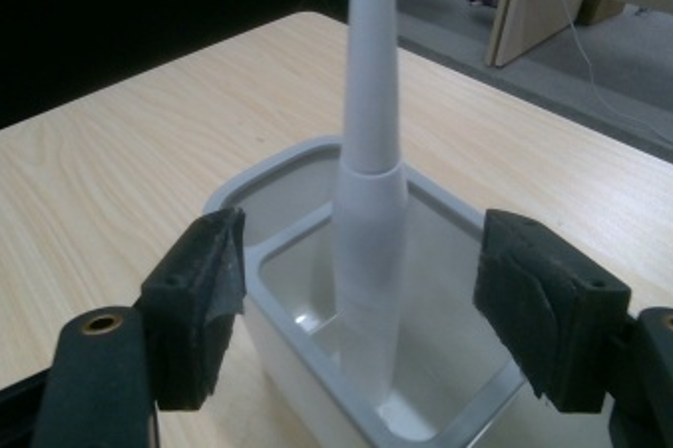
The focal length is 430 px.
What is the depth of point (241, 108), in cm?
39.8
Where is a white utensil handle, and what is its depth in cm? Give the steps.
Pixel: (369, 231)
Edge pixels: (337, 183), (407, 188)
Size in pixels = √((407 − 337)² + (188 − 183)²) = 70 px
Real size ≈ 1.9 cm
Depth = focal length × real size ÷ size in pixels = 430 × 1.9 ÷ 70 = 11.7 cm
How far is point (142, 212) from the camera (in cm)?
31.2
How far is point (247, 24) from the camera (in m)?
0.62
